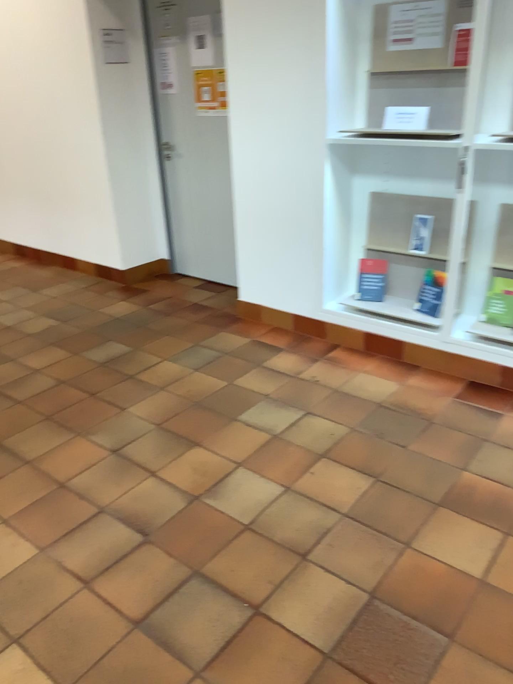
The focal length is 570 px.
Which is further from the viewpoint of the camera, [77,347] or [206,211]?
[206,211]

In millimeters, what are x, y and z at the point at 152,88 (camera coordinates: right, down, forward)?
(-742, -1773, 4090)

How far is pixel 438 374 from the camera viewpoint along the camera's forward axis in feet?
9.92

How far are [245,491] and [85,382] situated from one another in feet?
4.20

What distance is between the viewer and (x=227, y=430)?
2.61 metres

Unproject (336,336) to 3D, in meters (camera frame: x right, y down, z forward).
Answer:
(0.49, 0.01, 3.40)

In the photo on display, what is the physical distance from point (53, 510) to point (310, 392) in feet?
4.39

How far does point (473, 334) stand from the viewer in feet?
9.97

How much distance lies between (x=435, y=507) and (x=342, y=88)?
224 cm

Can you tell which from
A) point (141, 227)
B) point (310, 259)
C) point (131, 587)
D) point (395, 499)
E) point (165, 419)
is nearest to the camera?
point (131, 587)

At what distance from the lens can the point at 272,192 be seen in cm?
325

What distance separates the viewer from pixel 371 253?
3389 mm

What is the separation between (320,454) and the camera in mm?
2424

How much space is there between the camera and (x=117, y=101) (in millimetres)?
4203

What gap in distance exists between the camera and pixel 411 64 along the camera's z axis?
9.48 ft

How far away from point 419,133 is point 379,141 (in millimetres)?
255

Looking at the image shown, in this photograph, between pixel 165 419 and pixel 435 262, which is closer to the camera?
pixel 165 419

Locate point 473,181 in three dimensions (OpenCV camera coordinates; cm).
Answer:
(108, -76, 283)

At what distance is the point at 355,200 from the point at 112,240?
2.04 metres

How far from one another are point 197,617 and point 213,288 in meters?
2.91

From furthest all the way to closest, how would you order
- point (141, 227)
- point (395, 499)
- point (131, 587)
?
point (141, 227) > point (395, 499) > point (131, 587)

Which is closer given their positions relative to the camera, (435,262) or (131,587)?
(131,587)

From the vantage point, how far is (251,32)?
299 cm
